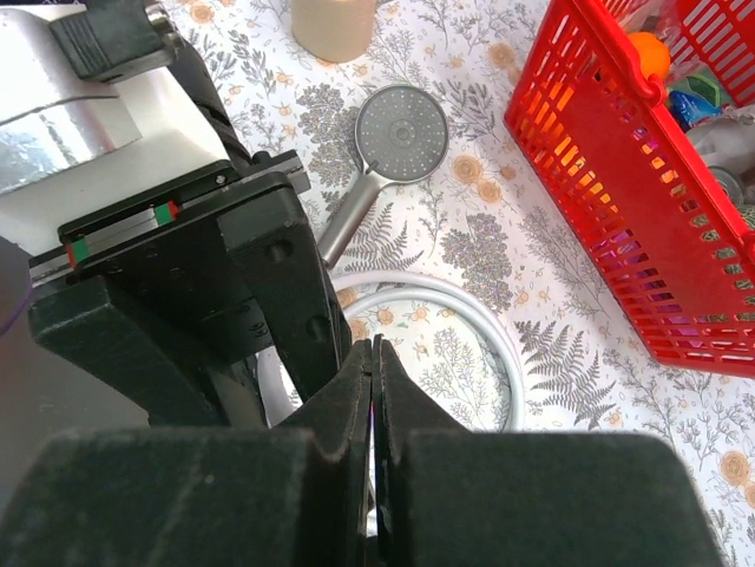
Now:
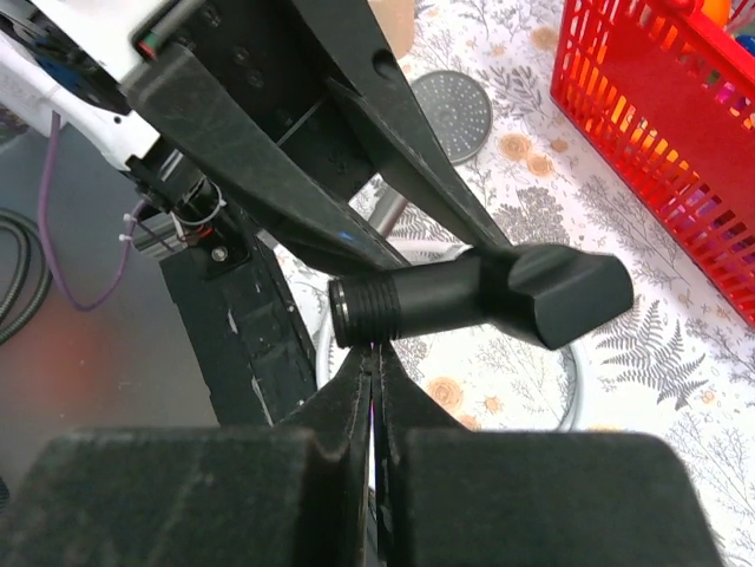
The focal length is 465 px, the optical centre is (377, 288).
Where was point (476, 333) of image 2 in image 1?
[421, 358]
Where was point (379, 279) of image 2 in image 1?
moved
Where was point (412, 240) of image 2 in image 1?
[363, 266]
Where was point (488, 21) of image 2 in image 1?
[448, 28]
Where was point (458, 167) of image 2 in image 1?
[412, 186]
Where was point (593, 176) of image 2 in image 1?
[537, 207]
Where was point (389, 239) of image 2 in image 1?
[341, 259]
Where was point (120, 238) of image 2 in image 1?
hidden
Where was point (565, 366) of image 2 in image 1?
[500, 391]
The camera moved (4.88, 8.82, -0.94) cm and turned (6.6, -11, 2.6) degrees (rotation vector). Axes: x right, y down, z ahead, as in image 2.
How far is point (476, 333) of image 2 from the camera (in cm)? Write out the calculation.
In image 1: (421, 358)
Lens distortion: small
Corrected for the turn = (421, 358) rotated by (-6.6, 11, -2.6) degrees = (521, 414)
Shift in y = 414 - 333 = 81 px
Pixels from centre = 414 - 288 = 126 px
Depth = (focal length × move down - pixels from centre × move ahead) / shift = (465 × 8.82 - 126 × (-0.94)) / 81 = (4101.3 - (-118.44)) / 81 = 4219.74 / 81 = 52.1 cm
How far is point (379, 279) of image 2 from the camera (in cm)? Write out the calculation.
In image 1: it moved, so can't triangulate
Depth ≈ 12.8 cm
